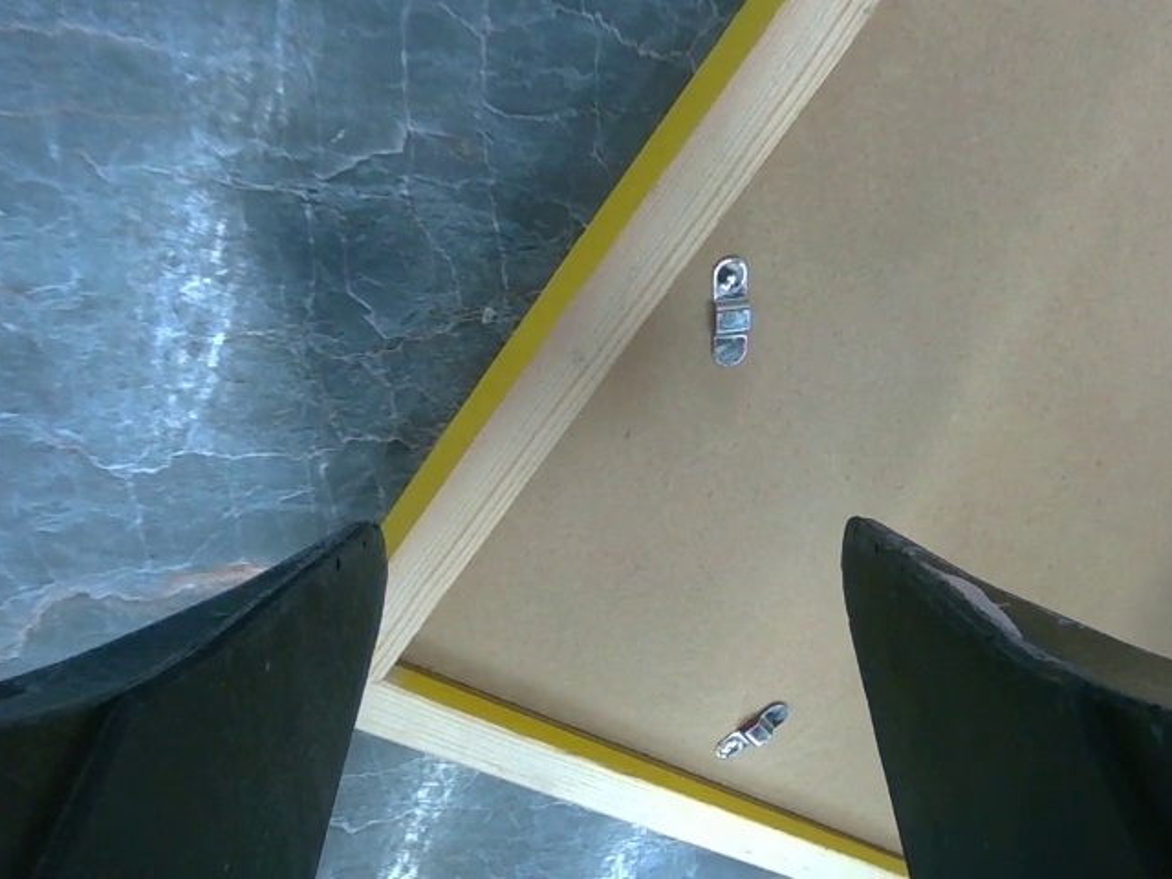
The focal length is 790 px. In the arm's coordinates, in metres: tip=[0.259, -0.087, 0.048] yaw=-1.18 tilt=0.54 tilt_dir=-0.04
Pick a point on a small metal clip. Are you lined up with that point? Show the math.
Small metal clip: pixel (755, 731)
Where the gripper would land: (575, 469)
Error right in the picture ≈ 0.049 m
Error up in the picture ≈ -0.087 m
Picture right, in the arm's axes = (cos(yaw), sin(yaw)) = (cos(-1.18), sin(-1.18)) = (0.381, -0.925)
Picture up, in the arm's axes = (-sin(yaw), cos(yaw)) = (0.925, 0.381)
Move = error right × picture right + error up × picture up = 0.049 × (0.381, -0.925) + (-0.087) × (0.925, 0.381) = (-0.062, -0.078) m
Goal = tip + move = (0.259, -0.087) + (-0.062, -0.078) = (0.197, -0.165) m
Length of the move = √((-0.062)² + (-0.078)²) = 0.100 m
Lined up (within 0.02 m)? 0.100 ≥ 0.02, so no
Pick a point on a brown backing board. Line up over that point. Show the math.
Brown backing board: pixel (1052, 224)
Where the gripper would land: (575, 469)
Error right in the picture ≈ 0.117 m
Error up in the picture ≈ 0.050 m
Picture right, in the arm's axes = (cos(yaw), sin(yaw)) = (cos(-1.18), sin(-1.18)) = (0.381, -0.925)
Picture up, in the arm's axes = (-sin(yaw), cos(yaw)) = (0.925, 0.381)
Move = error right × picture right + error up × picture up = 0.117 × (0.381, -0.925) + 0.050 × (0.925, 0.381) = (0.091, -0.089) m
Goal = tip + move = (0.259, -0.087) + (0.091, -0.089) = (0.350, -0.176) m
Length of the move = √(0.091² + (-0.089)²) = 0.127 m
Lined up to begin with (within 0.02 m)? 0.127 ≥ 0.02, so no
